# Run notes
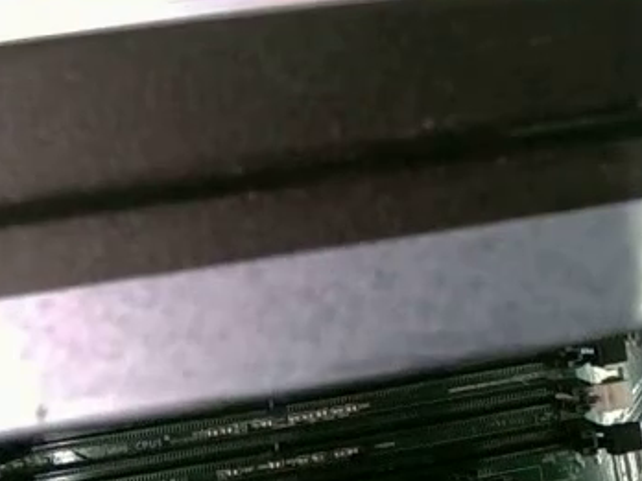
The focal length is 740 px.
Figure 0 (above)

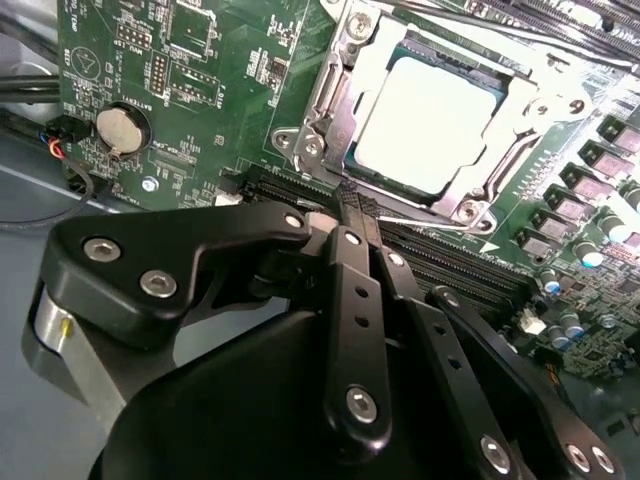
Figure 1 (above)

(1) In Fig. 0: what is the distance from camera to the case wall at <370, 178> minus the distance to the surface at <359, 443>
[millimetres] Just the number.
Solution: -143
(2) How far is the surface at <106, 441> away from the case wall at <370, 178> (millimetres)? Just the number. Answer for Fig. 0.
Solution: 161
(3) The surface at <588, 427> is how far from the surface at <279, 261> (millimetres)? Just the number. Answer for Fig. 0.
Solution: 159
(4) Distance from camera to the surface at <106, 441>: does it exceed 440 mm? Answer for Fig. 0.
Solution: no
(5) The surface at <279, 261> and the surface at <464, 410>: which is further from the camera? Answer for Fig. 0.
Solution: surface at <464, 410>
